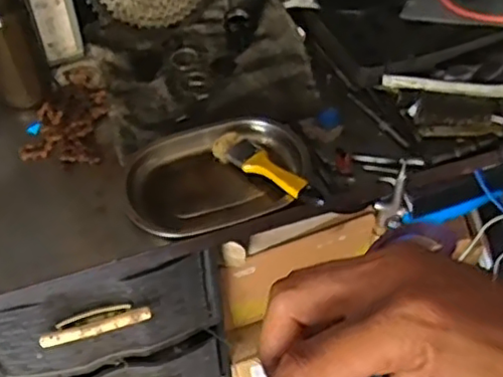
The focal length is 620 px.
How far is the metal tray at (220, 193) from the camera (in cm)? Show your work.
Edges: (126, 200), (308, 151)
Physical span ≈ 22.6 cm
Apparent span = √((308 − 126)² + (200 − 151)²) = 188 px
Depth = focal length × physical span ÷ apparent span = 620 × 22.6 ÷ 188 = 74.5 cm
